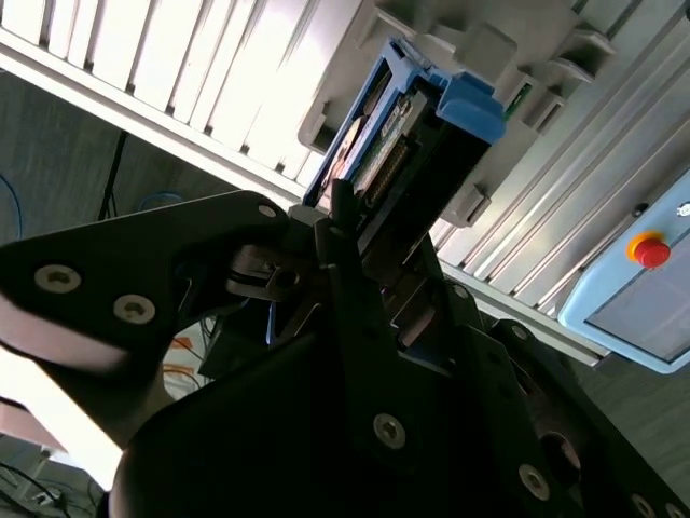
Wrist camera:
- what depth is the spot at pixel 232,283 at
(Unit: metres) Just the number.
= 0.107
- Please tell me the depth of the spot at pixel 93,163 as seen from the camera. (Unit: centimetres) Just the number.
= 129.5
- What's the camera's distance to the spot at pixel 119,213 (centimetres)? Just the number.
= 137.6
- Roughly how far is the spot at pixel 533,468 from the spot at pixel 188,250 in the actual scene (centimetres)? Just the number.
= 7.6
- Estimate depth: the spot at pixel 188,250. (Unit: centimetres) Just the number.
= 8.8
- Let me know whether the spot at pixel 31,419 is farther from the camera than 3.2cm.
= yes
